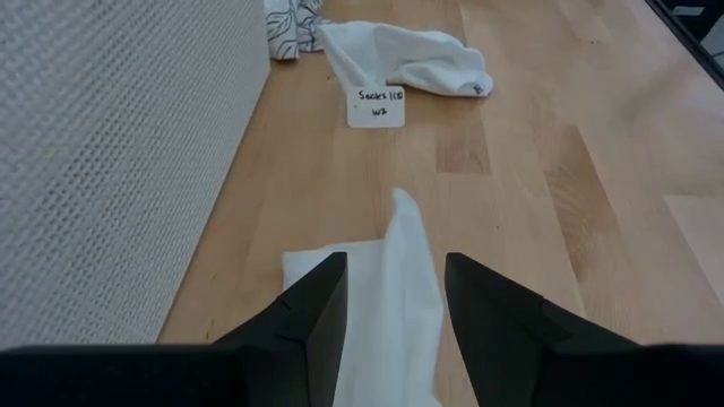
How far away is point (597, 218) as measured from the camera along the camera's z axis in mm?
259

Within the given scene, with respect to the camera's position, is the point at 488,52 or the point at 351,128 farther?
the point at 488,52

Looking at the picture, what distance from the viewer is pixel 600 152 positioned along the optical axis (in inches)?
11.81

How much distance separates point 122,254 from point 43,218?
0.048 m

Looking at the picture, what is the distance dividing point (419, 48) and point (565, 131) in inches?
5.72

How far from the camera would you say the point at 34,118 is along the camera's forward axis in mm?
115

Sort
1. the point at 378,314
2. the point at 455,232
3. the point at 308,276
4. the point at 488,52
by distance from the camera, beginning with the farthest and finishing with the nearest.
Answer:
the point at 488,52 → the point at 455,232 → the point at 378,314 → the point at 308,276

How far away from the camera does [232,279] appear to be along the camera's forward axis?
22.5 centimetres

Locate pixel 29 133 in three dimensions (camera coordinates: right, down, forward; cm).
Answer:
(-10.5, -2.3, 11.4)

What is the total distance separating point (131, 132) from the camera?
164mm

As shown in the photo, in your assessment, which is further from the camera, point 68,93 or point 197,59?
point 197,59

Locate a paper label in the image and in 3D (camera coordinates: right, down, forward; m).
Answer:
(379, 104), at (0.012, -0.088, 0.312)

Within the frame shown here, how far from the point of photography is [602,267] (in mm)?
236

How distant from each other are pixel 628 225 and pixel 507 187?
86mm

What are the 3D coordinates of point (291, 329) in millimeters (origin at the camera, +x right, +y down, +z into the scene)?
(-13, 21, 63)

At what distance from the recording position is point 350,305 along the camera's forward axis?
211mm

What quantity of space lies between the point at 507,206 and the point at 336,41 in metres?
0.191

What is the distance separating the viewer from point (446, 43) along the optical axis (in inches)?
12.57
